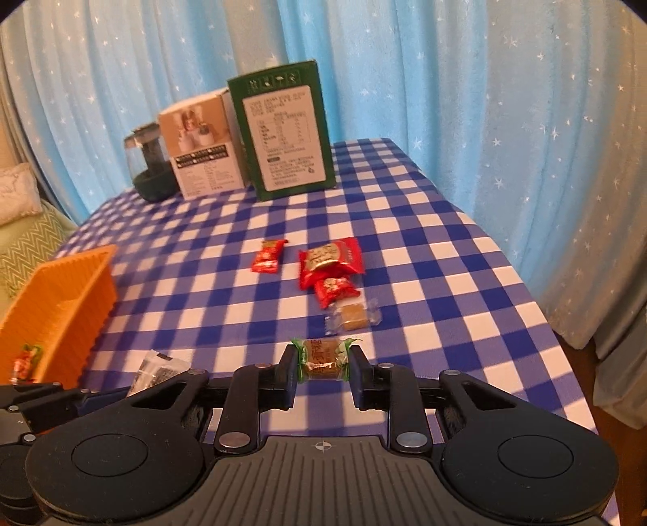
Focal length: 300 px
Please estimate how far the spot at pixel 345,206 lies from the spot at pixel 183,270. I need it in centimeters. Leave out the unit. 23.2
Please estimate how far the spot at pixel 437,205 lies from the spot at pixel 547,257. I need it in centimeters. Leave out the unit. 74.1
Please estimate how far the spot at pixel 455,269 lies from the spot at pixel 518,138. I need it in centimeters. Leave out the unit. 53.6
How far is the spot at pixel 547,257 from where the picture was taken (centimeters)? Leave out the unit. 81.1
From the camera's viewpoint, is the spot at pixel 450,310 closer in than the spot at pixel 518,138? yes
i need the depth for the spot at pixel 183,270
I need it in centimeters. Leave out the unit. 35.9
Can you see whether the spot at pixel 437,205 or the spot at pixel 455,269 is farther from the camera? spot at pixel 437,205
